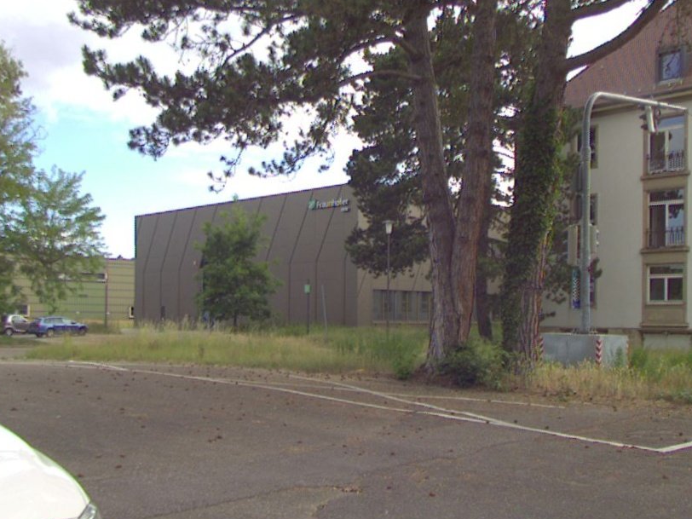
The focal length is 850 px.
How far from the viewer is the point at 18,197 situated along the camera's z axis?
1571 inches

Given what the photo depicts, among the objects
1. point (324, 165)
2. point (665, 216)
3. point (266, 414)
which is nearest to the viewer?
point (266, 414)

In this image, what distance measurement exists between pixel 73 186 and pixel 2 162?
136 inches

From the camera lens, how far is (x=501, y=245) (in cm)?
1716

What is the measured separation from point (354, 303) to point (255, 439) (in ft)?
155

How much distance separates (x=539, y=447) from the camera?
30.8 ft

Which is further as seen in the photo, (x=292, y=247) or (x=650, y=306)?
(x=292, y=247)

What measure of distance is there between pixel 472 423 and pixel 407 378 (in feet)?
18.4

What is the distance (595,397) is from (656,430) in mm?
2970

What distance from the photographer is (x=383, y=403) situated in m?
12.7

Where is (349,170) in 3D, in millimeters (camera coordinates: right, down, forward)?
(151, -4336, 43240)

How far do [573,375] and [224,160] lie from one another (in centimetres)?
767

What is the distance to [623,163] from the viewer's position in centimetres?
4415

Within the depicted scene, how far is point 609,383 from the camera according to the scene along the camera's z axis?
14.7 metres

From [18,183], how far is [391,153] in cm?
1860

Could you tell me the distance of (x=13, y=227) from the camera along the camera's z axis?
37447 mm

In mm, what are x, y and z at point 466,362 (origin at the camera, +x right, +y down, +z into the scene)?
(2192, 1833, 15675)

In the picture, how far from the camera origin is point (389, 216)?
146 ft

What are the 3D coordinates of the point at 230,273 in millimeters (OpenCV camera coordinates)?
(-6029, 744, 43559)

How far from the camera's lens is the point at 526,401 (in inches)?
525

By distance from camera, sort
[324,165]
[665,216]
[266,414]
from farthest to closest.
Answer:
[665,216] > [324,165] > [266,414]

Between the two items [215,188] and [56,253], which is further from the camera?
[56,253]

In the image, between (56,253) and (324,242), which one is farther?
(324,242)
